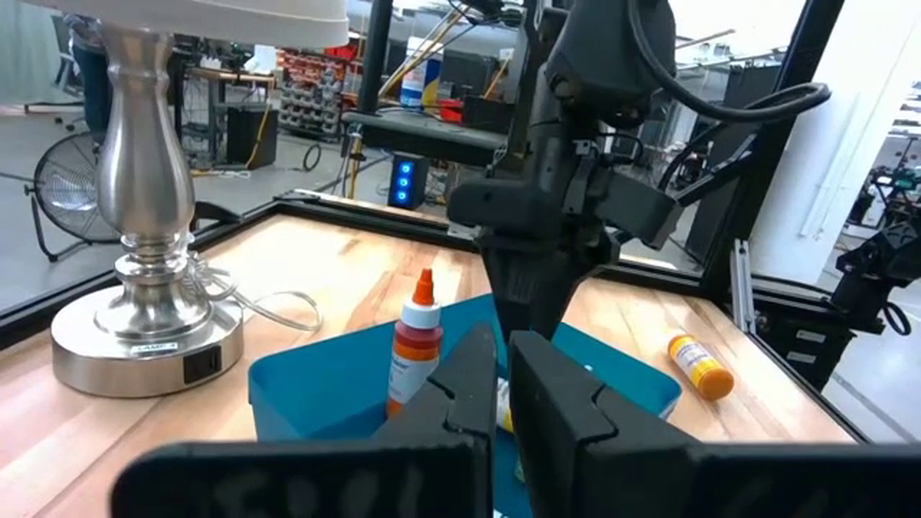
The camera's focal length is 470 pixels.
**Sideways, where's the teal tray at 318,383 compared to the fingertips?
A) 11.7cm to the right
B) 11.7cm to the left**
B

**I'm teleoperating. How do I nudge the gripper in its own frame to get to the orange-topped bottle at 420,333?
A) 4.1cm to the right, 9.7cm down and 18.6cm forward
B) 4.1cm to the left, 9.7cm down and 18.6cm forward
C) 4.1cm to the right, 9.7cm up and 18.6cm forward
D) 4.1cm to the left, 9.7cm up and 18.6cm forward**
B

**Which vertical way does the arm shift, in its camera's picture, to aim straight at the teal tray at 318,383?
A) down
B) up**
A

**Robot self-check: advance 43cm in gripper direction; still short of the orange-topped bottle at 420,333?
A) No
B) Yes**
A

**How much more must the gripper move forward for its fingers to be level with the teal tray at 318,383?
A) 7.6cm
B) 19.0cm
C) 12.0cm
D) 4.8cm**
B

